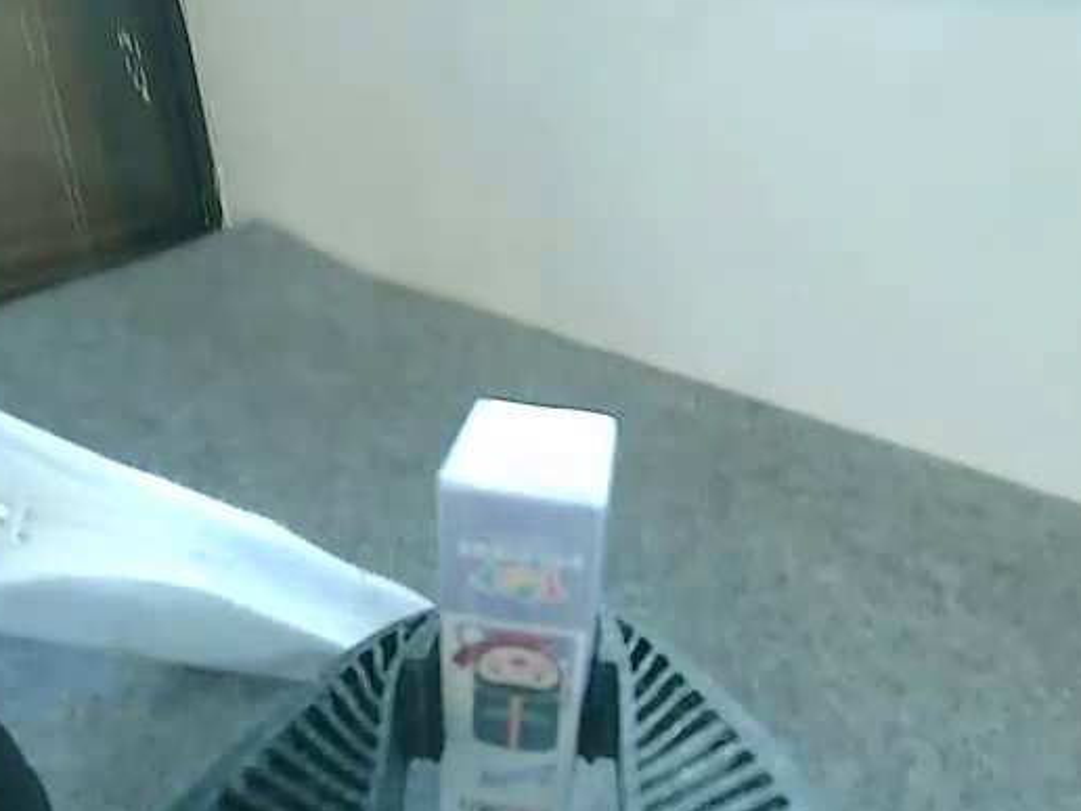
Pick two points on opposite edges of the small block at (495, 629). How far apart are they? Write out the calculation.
True size ≈ 1.9 cm
Edge pixels: (440, 625), (596, 639)
Apparent size = √((596 - 440)² + (639 - 625)²) = 157 px
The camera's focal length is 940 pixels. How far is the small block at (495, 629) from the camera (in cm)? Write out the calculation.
Distance = focal length × true size / apparent size = 940 × 1.9 / 157 = 11.4 cm
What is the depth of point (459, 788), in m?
0.126
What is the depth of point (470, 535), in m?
0.105
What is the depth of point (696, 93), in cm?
44.6
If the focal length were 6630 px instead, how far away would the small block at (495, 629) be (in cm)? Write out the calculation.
Distance = focal length × true size / apparent size = 6630 × 1.9 / 157 = 80.2 cm
